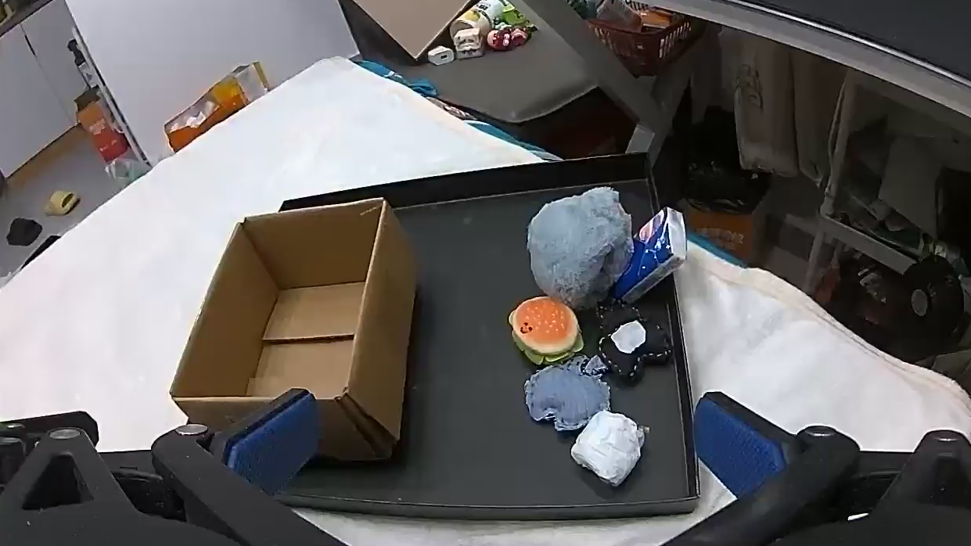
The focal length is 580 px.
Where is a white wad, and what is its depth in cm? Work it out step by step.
Pixel: (607, 447)
Opposite edges: (592, 472), (629, 417)
Span in pixels = sqrt((629 - 592)^2 + (472 - 417)^2) = 66 px
True span ≈ 4.5 cm
Distance = focal length * true span / span in pixels = 580 * 4.5 / 66 = 39.5 cm
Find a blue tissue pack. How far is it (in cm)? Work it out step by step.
Pixel: (654, 255)
Opposite edges: (633, 303), (678, 212)
Span in pixels = sqrt((678 - 633)^2 + (303 - 212)^2) = 102 px
True span ≈ 8.3 cm
Distance = focal length * true span / span in pixels = 580 * 8.3 / 102 = 47.2 cm
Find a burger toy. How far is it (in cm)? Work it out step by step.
Pixel: (544, 329)
Opposite edges: (513, 338), (577, 320)
Span in pixels = sqrt((577 - 513)^2 + (338 - 320)^2) = 66 px
True span ≈ 5.2 cm
Distance = focal length * true span / span in pixels = 580 * 5.2 / 66 = 45.7 cm
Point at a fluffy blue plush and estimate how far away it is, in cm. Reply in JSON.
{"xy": [580, 247], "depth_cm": 44.5}
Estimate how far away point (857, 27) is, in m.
0.317
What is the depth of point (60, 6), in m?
1.949
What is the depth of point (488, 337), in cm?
48.9
